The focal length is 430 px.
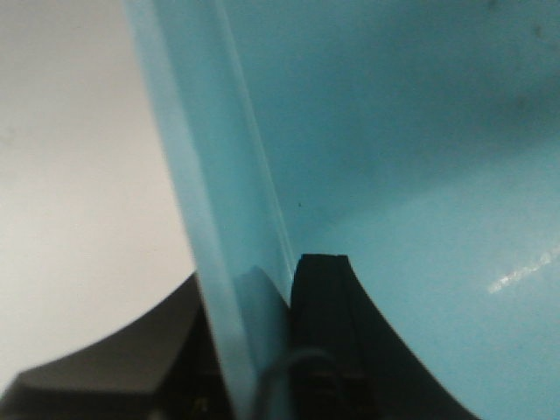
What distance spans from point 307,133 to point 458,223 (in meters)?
0.073

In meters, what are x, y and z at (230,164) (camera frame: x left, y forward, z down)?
(0.013, 0.144, -0.009)

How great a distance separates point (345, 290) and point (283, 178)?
0.093 meters

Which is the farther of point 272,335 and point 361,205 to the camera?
point 361,205

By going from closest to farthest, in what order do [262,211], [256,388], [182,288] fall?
[256,388] → [182,288] → [262,211]

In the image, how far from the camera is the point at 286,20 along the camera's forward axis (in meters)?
0.175

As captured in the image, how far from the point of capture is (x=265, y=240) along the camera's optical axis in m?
0.148

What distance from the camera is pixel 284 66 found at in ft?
0.581

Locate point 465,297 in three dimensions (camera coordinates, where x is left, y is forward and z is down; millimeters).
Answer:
(-80, 177, 44)

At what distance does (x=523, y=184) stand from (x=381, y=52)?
3.10 inches

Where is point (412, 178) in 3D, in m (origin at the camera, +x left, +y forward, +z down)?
(-0.059, 0.179, -0.005)

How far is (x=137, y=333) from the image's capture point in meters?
0.074

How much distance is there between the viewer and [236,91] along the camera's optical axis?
0.562ft

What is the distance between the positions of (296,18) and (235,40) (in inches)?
1.02

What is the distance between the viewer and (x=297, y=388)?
6.8 cm

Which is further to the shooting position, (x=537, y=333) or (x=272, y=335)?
(x=537, y=333)

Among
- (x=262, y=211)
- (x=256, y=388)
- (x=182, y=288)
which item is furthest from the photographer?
(x=262, y=211)

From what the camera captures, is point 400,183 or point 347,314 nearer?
point 347,314

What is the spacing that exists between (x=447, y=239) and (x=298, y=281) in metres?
0.104

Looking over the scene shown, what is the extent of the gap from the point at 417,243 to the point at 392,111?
56 millimetres

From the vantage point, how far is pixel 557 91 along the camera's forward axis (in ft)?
0.578

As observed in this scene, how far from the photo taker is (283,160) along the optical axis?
0.596 ft

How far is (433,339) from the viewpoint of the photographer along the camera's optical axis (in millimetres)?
178
